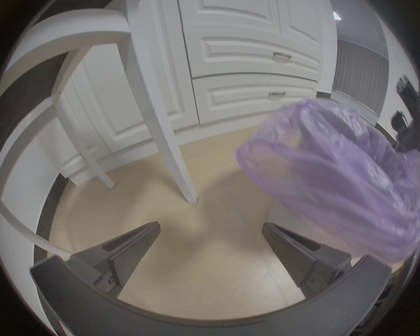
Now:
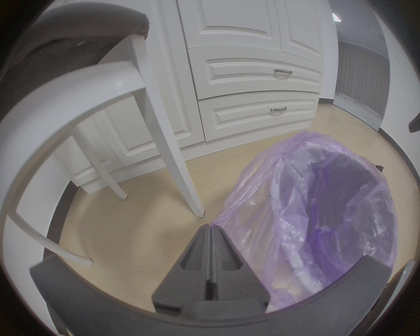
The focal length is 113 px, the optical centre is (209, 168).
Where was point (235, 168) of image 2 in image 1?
[232, 152]
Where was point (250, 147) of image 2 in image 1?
[247, 132]
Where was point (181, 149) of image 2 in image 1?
[174, 132]
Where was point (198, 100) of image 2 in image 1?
[192, 78]
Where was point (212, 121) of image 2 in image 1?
[207, 102]
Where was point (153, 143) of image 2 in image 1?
[143, 124]
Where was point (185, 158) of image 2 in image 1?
[178, 143]
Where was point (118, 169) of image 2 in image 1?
[105, 156]
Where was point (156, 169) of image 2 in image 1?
[146, 156]
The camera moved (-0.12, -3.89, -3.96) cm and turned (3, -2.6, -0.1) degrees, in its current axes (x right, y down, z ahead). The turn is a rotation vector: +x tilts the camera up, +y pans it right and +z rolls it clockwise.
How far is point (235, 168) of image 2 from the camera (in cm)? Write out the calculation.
In image 1: (232, 152)
Lens distortion: small
With the camera's turn undone = (232, 152) rotated by (-3, 2.6, 0.1) degrees = (237, 158)
Disparity in y = 158 - 168 = -10 px
Pixels from centre = 158 - 168 = -10 px
Depth = (focal length * move down - pixels from centre * move ahead) / disparity = (113 * (-3.89) - (-10) * (-3.96)) / (-10) = (-439.57 - 39.6) / (-10) = -479.17 / (-10) = 47.9 cm
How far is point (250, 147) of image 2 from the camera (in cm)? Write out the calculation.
In image 1: (247, 132)
Lens distortion: small
With the camera's turn undone = (247, 132) rotated by (-3, 2.6, 0.1) degrees = (252, 138)
Disparity in y = 138 - 147 = -9 px, too small to triangulate
Depth by eye ≈ 56.5 cm
